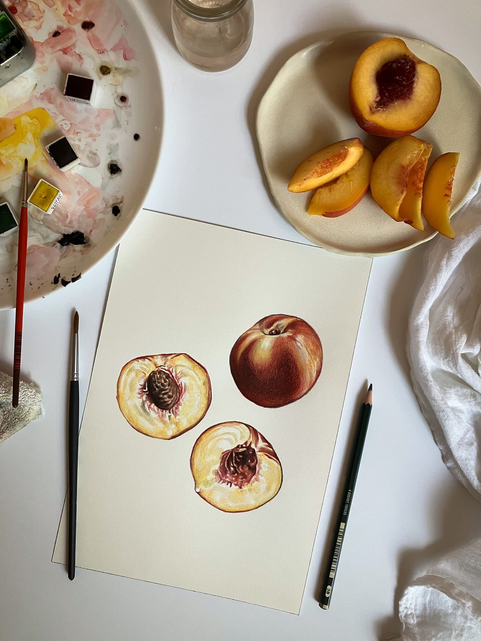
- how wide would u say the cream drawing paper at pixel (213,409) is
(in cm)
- Approximately 19.4 centimetres
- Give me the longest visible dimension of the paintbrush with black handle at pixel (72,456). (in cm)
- Approximately 20.7 centimetres
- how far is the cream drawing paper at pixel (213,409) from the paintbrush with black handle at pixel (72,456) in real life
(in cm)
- Approximately 11.4 centimetres
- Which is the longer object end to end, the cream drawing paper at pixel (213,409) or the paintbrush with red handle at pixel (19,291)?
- The cream drawing paper
